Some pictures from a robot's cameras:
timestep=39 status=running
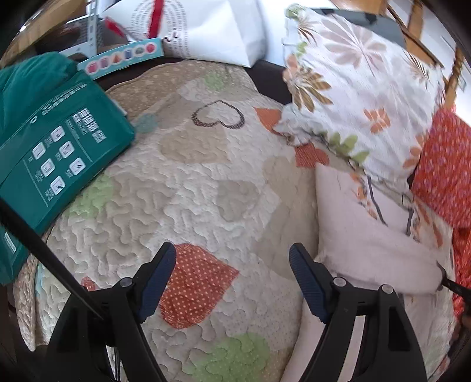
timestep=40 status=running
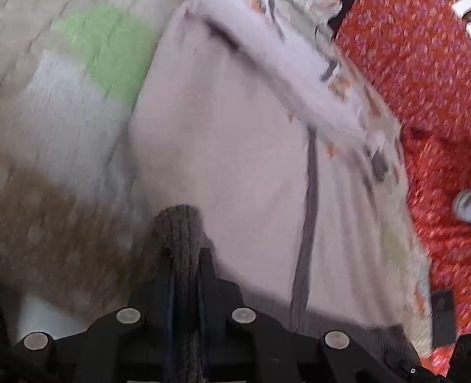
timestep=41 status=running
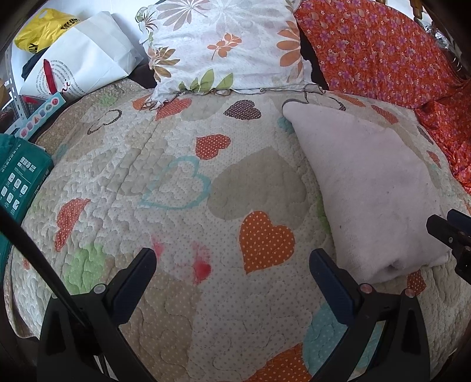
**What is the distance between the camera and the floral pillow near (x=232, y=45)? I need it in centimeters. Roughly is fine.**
approx. 30 cm

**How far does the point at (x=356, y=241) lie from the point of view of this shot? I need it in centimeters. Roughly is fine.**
approx. 10 cm

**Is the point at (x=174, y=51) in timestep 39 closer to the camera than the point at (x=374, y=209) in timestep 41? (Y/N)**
N

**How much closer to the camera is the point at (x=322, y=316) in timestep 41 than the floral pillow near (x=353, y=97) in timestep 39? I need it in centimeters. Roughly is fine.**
18 cm

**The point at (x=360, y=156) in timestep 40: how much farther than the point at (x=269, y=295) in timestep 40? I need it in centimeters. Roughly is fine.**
approx. 25 cm

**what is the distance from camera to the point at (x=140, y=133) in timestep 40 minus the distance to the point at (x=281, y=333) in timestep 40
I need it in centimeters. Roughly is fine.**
approx. 12 cm

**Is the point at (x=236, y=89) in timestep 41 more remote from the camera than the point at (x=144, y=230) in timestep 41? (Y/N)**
Y

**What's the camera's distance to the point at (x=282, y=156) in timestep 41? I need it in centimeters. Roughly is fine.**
approx. 24 cm

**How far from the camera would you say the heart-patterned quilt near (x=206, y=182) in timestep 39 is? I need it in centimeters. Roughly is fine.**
approx. 24 cm

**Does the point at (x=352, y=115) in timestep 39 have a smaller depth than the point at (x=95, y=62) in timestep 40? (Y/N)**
N

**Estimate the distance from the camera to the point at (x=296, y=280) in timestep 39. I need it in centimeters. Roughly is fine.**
approx. 19 cm

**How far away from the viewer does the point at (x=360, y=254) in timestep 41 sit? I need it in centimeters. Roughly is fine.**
approx. 10 cm

